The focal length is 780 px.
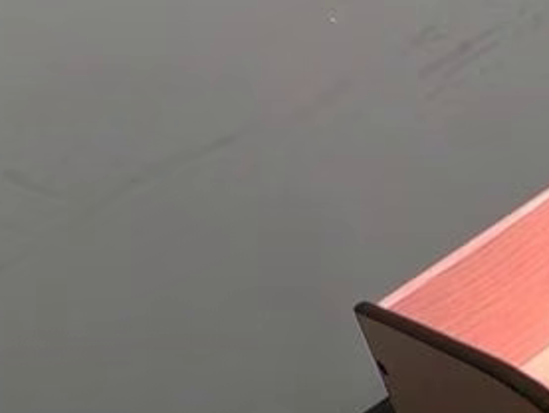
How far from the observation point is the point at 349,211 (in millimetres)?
438

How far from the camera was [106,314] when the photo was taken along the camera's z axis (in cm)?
41.1

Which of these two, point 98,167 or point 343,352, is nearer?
point 98,167

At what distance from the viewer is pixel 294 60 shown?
40.2 centimetres

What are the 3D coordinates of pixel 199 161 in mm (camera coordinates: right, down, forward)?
(-39, -23, 402)

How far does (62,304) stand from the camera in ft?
1.318

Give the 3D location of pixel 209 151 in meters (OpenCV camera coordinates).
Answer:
(-0.034, -0.029, 0.402)

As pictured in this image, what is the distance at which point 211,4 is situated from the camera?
38.0 centimetres

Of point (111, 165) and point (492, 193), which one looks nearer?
point (111, 165)

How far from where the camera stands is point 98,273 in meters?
0.403

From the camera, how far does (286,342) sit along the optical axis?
0.450m

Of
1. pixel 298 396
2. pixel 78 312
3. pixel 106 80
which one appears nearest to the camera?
pixel 106 80

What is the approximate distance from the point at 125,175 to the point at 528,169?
0.785ft

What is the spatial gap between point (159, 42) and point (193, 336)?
0.523ft

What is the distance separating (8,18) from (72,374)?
185 millimetres

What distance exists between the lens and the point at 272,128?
40.9 cm

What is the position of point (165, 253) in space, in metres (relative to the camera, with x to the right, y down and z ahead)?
(-0.057, 0.024, 0.411)

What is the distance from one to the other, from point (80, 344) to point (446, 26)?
0.259 metres

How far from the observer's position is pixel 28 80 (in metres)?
0.363

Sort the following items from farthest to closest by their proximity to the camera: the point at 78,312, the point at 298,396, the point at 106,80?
the point at 298,396, the point at 78,312, the point at 106,80

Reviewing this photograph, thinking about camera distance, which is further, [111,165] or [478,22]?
[478,22]

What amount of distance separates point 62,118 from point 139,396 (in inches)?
6.21

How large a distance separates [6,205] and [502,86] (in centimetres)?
27.8
